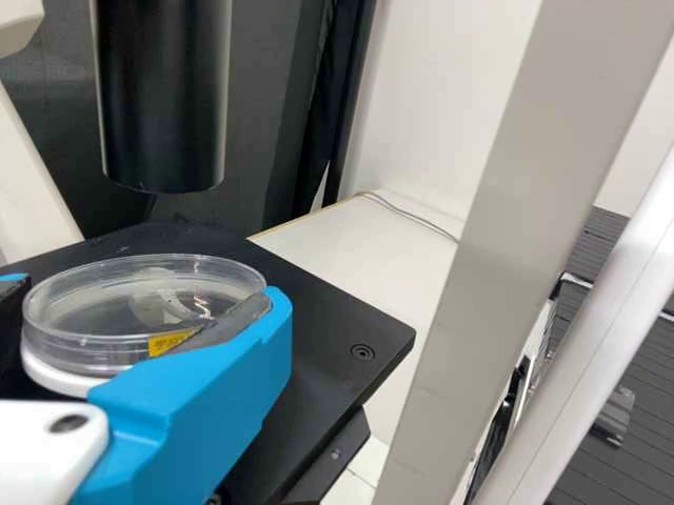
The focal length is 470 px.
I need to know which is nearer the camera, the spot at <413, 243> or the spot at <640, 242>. The spot at <640, 242>
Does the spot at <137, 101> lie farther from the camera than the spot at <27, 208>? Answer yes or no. No
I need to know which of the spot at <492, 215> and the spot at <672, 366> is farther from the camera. The spot at <672, 366>
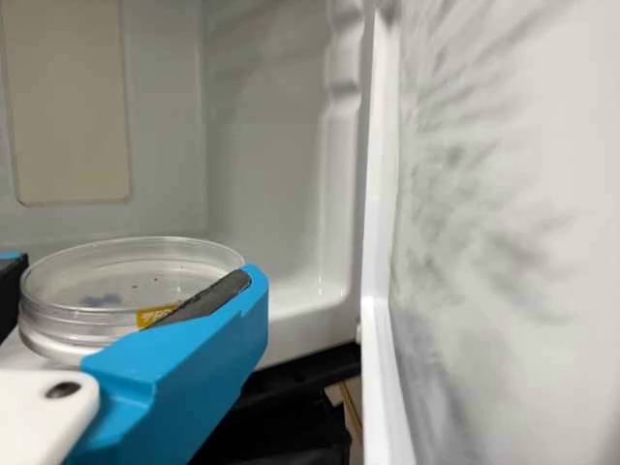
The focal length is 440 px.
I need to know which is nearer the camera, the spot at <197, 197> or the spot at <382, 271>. The spot at <382, 271>
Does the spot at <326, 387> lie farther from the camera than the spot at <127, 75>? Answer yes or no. No
